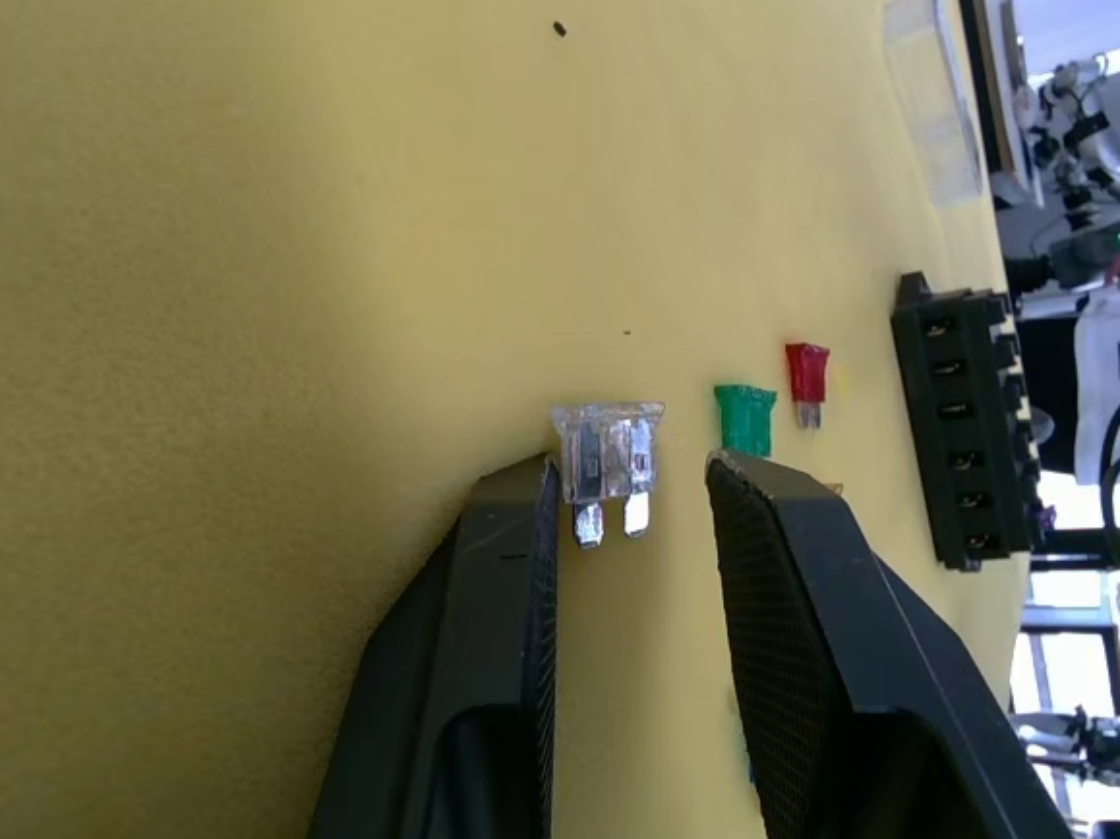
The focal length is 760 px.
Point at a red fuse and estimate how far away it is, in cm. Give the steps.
Location: (807, 360)
Opposite edges: (807, 345), (807, 428)
Size in pixels = 428 − 345 = 83 px
Actual size ≈ 1.9 cm
Distance from the camera = focal length × actual size / size in pixels = 760 × 1.9 / 83 = 17.4 cm
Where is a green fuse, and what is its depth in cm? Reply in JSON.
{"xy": [747, 405], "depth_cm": 13.9}
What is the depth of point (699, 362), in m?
0.132
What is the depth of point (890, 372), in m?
0.250
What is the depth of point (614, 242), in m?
0.115
